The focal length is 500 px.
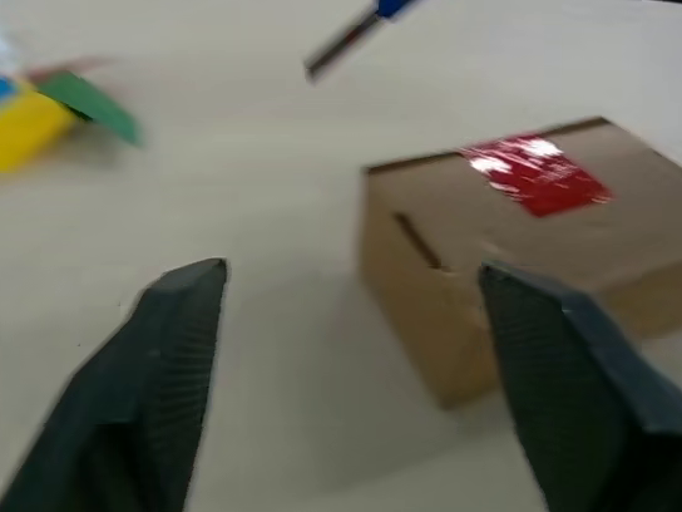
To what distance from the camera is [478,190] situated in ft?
0.765

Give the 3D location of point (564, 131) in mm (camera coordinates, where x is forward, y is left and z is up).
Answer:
(270, -121, 68)

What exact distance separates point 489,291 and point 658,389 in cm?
4.4

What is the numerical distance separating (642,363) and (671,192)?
8.43 inches

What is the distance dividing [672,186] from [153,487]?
0.265m

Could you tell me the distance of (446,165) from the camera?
24.4 centimetres

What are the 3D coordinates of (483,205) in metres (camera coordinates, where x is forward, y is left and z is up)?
(0.226, -0.064, 0.023)

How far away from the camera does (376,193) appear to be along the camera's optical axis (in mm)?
230

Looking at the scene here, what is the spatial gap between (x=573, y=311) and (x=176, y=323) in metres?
0.057

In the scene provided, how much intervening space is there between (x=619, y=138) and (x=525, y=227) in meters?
0.102

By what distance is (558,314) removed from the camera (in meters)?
0.074

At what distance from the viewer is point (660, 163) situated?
0.838ft

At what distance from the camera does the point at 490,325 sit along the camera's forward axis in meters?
0.104

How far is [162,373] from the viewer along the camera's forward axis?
0.211ft

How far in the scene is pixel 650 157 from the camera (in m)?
0.259

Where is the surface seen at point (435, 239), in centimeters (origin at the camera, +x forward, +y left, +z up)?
(20.9, -3.9, 0.7)

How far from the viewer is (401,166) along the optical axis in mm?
241
